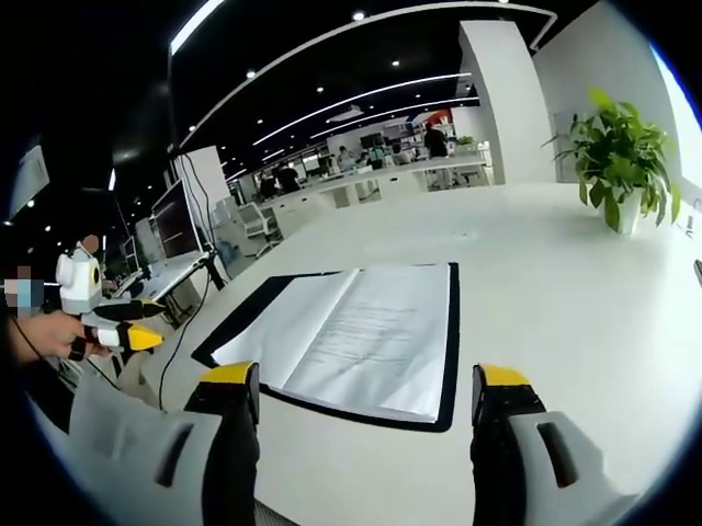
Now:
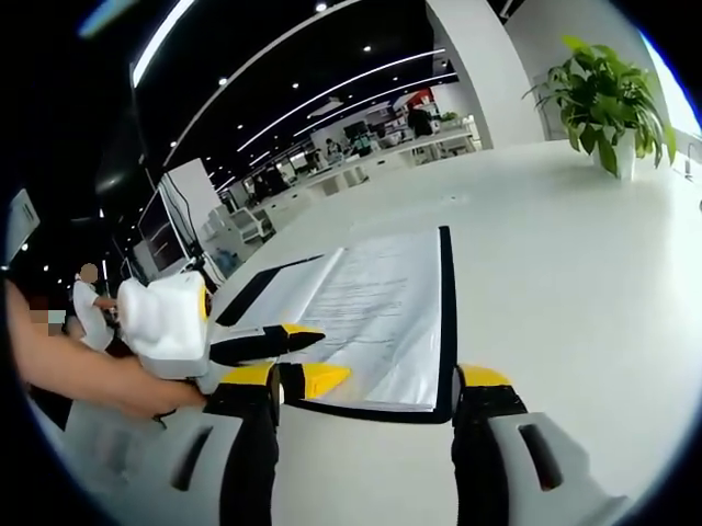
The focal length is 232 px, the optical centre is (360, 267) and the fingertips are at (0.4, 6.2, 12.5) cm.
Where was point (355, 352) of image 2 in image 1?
[371, 368]
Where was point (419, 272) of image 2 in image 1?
[429, 304]
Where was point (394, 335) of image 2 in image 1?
[404, 357]
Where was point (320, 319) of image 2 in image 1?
[338, 333]
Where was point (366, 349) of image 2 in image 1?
[380, 366]
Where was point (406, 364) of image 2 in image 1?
[415, 382]
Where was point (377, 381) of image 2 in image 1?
[390, 393]
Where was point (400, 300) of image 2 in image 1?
[411, 328]
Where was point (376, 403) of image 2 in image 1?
[389, 411]
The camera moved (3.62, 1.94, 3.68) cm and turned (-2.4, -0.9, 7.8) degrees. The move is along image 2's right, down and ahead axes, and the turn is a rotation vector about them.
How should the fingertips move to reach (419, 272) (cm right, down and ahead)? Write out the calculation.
In image 1: (429, 304)
Lens distortion: too large to triangulate
Estimated depth ≈ 29.0 cm
Right of the camera ≈ 7.6 cm
Down from the camera ≈ 0.6 cm
From the fingertips = (right, down, depth) - fingertips = (7.6, 0.6, 29.0) - (0.4, 6.2, 12.5) = (7.2, -5.6, 16.5) cm
Between the fingers? no
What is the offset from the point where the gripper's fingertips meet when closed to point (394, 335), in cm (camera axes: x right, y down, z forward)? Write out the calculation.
In image 1: (404, 357)
Lens distortion: too large to triangulate
Estimated depth ≈ 21.2 cm
Right of the camera ≈ 3.2 cm
Down from the camera ≈ 6.5 cm
From the fingertips = (right, down, depth) - fingertips = (3.2, 6.5, 21.2) - (0.4, 6.2, 12.5) = (2.8, 0.3, 8.7) cm
Between the fingers? no
